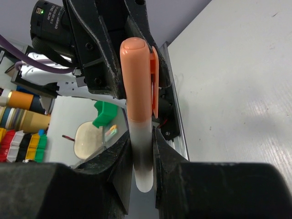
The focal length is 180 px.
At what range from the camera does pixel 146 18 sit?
13.0 centimetres

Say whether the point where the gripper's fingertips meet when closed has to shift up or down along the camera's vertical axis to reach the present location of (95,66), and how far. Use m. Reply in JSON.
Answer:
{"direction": "up", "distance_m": 0.055}

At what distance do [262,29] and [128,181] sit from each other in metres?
0.452

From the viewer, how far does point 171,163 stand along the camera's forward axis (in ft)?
0.246

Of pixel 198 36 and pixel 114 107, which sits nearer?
pixel 198 36

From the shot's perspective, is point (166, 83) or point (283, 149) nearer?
point (166, 83)

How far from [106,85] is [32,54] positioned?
35.1 cm

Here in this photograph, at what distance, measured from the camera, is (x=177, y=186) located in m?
0.030

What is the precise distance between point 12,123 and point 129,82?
9.249ft

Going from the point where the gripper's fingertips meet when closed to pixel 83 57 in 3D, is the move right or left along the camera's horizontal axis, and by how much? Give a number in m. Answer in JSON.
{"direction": "left", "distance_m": 0.052}

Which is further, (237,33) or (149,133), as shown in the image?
(237,33)

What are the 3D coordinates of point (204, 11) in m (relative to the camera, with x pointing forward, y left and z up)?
(0.581, -0.178, 0.318)

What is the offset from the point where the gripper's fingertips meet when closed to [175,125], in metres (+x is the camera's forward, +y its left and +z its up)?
(0.378, -0.082, -0.032)

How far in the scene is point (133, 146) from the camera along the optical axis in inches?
4.51

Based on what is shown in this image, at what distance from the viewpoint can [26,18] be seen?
0.592 meters

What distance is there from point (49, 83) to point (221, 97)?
1.404 ft

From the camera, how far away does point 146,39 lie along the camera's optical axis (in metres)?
0.116

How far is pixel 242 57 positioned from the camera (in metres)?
0.416

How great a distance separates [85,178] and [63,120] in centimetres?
223.7

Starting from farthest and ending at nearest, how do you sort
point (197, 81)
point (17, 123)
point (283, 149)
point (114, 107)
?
point (17, 123) → point (114, 107) → point (197, 81) → point (283, 149)

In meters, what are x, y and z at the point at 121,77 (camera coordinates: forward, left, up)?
(0.097, 0.015, 0.017)

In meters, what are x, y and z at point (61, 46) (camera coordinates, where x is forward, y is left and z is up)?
(0.223, 0.110, 0.077)

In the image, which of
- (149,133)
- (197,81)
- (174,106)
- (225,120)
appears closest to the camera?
(149,133)

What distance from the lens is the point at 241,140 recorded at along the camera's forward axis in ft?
1.206

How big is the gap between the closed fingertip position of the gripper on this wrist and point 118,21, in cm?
9.9

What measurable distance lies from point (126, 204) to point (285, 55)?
0.401 m

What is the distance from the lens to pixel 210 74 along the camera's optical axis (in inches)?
19.02
